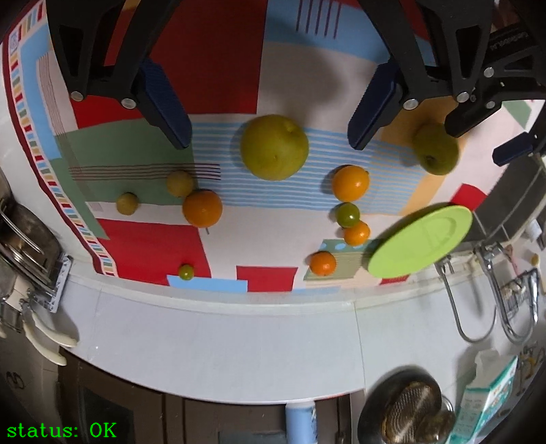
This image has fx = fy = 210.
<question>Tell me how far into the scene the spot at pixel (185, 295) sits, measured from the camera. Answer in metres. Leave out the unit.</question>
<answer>0.370</answer>
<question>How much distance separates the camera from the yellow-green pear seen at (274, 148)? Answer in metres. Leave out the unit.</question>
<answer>0.131</answer>
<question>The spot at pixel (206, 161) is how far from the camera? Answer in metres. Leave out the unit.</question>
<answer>0.185</answer>
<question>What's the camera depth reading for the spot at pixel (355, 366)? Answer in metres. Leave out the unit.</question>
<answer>0.308</answer>
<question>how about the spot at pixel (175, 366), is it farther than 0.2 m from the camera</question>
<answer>Yes.</answer>
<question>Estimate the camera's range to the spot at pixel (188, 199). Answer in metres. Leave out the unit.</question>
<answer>0.190</answer>
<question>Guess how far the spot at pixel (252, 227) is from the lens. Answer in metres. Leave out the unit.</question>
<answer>0.262</answer>
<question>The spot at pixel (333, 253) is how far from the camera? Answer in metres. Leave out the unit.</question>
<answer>0.315</answer>
